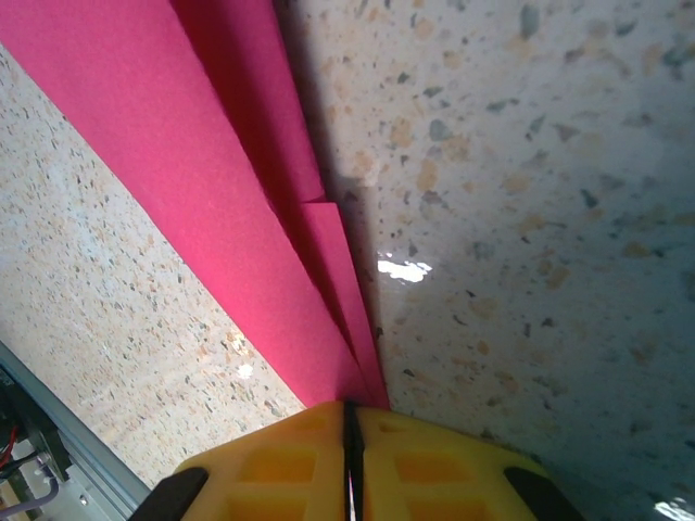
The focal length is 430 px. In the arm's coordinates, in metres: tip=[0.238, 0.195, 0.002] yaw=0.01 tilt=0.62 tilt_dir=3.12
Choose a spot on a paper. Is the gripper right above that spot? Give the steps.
Paper: at (191, 167)
Where the gripper would land: (356, 421)
Gap right in the image ~ -0.037 m
Gap up in the image ~ 0.052 m
Image right, in the arm's axes = (cos(yaw), sin(yaw)) = (cos(0.01), sin(0.01)) = (1.000, 0.010)
Image up, in the arm's axes = (-sin(yaw), cos(yaw)) = (-0.010, 1.000)
Move = gap right * image right + gap up * image up = -0.037 * (1.000, 0.010) + 0.052 * (-0.010, 1.000) = (-0.038, 0.052) m
Goal = tip + move = (0.238, 0.195) + (-0.038, 0.052) = (0.200, 0.247) m
Length of the move = sqrt((-0.038)**2 + 0.052**2) = 0.064 m
Lined up (within 0.02 m)? 0.064 >= 0.02, so no
